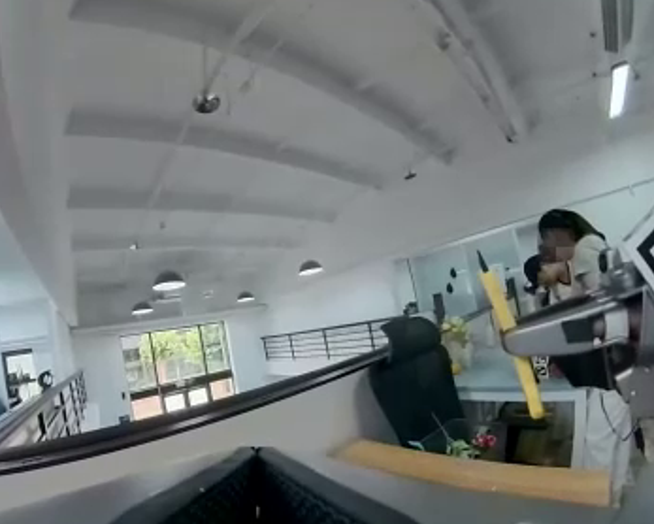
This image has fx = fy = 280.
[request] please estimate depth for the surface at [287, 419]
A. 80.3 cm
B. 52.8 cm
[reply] A. 80.3 cm
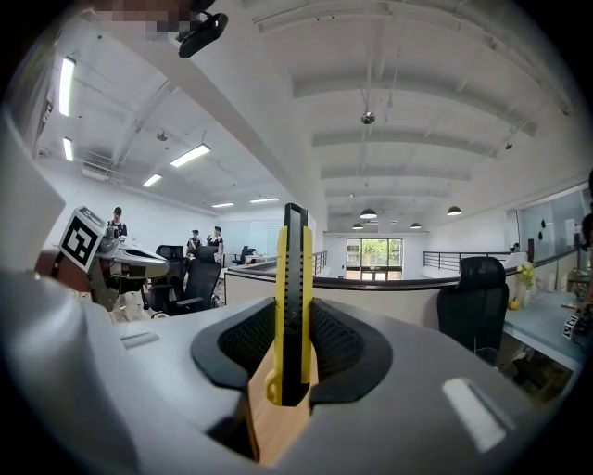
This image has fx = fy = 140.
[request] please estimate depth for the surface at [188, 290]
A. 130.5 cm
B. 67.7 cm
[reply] A. 130.5 cm
